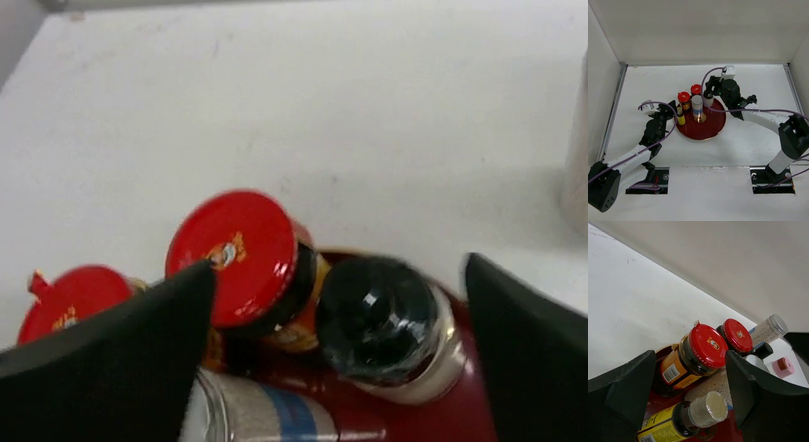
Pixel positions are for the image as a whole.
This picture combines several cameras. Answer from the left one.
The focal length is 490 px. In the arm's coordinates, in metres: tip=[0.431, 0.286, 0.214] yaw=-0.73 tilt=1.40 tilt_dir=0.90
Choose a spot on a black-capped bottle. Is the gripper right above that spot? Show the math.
Black-capped bottle: at (384, 317)
Where the gripper would land: (381, 315)
Offset right in the image ≈ -0.001 m
Offset up in the image ≈ 0.001 m
Image right, in the arm's axes = (cos(yaw), sin(yaw)) = (cos(-0.73), sin(-0.73)) = (0.745, -0.667)
Image up, in the arm's axes = (-sin(yaw), cos(yaw)) = (0.667, 0.745)
Move = offset right × image right + offset up × image up = -0.001 × (0.745, -0.667) + 0.001 × (0.667, 0.745) = (0.000, 0.001) m
Target = tip + move = (0.431, 0.286) + (0.000, 0.001) = (0.431, 0.287) m
Length of the move = √(0.000² + 0.001²) = 0.001 m
Lined up (within 0.02 m)? 0.001 < 0.02, so yes
